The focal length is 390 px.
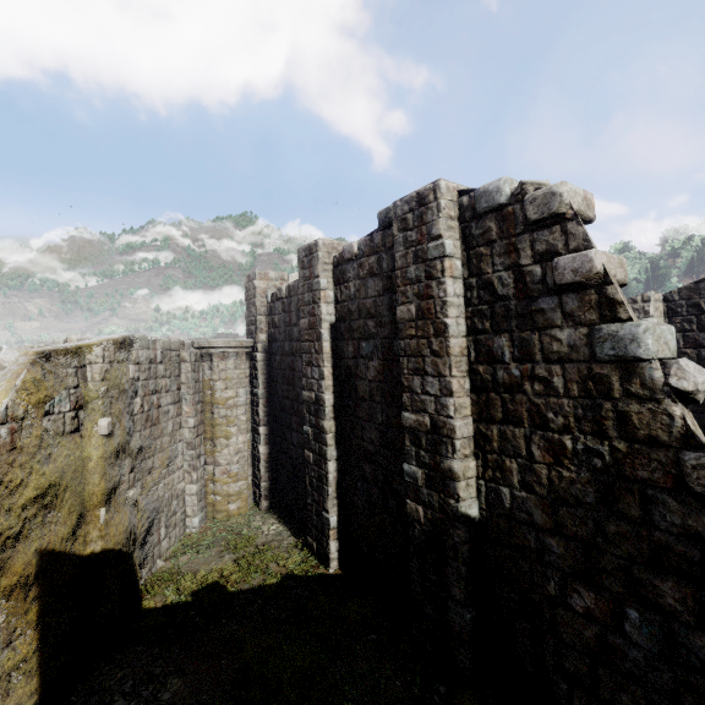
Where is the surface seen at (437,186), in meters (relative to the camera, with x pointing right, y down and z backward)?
(1.43, -2.81, -6.50)

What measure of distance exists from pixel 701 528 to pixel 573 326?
8.23ft

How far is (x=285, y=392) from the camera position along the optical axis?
13.1 meters

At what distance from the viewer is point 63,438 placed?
726 centimetres

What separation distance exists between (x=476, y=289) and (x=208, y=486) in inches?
459

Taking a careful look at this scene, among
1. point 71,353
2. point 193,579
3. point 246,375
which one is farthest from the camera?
point 246,375

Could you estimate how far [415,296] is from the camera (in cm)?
705

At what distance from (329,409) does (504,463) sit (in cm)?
488

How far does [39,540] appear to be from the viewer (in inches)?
261

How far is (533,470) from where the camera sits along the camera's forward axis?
572 centimetres

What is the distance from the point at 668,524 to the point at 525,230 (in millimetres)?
4005

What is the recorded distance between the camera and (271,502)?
565 inches

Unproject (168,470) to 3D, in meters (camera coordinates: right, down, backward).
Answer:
(-5.45, 3.47, -11.74)

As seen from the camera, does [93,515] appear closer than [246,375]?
Yes

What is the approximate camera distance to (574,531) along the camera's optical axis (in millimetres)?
5268

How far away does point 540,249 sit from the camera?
5479mm

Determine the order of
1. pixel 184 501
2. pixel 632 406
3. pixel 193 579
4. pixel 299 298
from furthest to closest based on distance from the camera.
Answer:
1. pixel 184 501
2. pixel 299 298
3. pixel 193 579
4. pixel 632 406

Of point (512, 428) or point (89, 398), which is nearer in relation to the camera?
point (512, 428)

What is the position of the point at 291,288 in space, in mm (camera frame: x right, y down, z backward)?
(-1945, -2073, -12465)

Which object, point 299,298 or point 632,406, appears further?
point 299,298

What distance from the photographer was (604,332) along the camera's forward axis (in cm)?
480

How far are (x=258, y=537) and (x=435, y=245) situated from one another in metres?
10.3

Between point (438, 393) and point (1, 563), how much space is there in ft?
23.3
